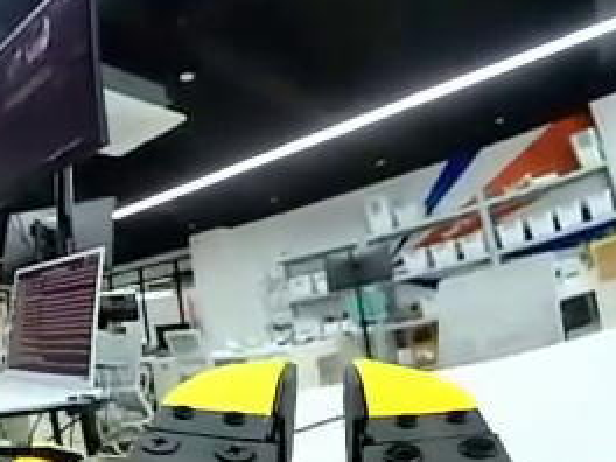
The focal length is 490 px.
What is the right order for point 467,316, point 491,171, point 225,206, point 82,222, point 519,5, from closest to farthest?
point 467,316
point 82,222
point 519,5
point 491,171
point 225,206

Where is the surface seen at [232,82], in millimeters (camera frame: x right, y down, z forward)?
(-625, -1191, 3821)

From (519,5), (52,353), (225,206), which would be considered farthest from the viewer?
(225,206)

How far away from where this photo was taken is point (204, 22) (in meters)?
3.043

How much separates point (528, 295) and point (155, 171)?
4.348m

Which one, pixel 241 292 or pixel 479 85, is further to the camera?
pixel 241 292

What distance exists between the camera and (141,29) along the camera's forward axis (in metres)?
2.979

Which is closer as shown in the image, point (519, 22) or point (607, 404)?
point (607, 404)

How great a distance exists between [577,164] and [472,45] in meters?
2.000

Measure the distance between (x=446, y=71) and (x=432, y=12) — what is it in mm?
924

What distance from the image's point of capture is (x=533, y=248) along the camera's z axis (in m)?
4.813

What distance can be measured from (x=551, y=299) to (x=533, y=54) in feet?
8.850

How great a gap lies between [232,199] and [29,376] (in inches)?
195.74

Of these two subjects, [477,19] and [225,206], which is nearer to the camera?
[477,19]

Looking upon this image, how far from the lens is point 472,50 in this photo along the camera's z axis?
3832 mm

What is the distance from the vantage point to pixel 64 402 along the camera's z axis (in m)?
0.647

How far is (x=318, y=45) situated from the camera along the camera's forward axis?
11.513ft

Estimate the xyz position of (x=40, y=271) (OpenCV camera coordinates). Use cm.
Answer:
(-53.5, 10.3, 88.7)

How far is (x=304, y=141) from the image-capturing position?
175.23 inches

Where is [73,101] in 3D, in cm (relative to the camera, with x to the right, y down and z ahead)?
(-38.5, -19.7, 71.5)

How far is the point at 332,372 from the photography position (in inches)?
159.28

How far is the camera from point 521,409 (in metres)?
0.627

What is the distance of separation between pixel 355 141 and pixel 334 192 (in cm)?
108.4
